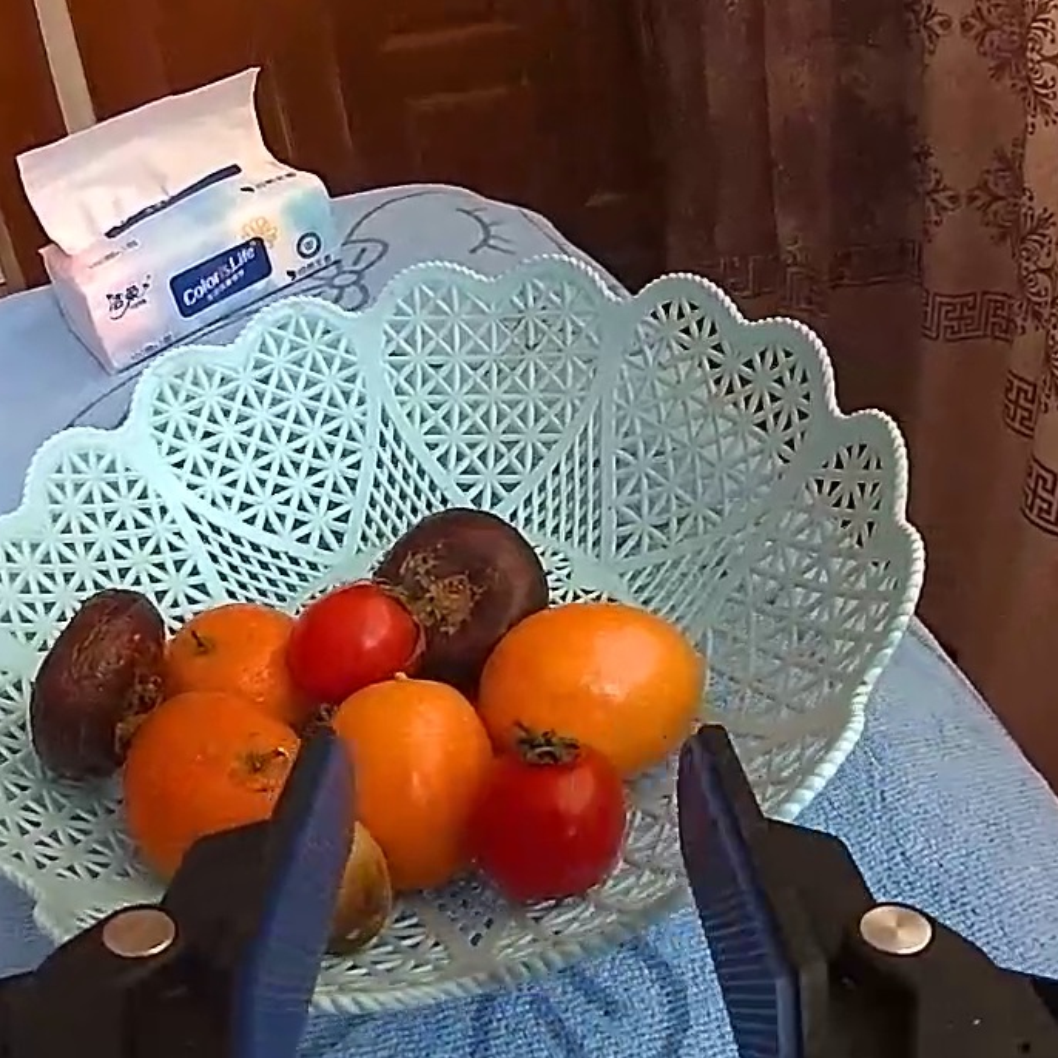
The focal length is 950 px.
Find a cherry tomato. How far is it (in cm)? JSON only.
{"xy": [350, 636], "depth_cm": 18.8}
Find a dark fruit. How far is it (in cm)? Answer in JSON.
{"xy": [94, 691], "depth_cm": 16.8}
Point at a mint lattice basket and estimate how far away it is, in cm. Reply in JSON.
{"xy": [676, 455], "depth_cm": 24.5}
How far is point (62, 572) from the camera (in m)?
0.22
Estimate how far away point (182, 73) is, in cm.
113.9
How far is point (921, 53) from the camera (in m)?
0.69
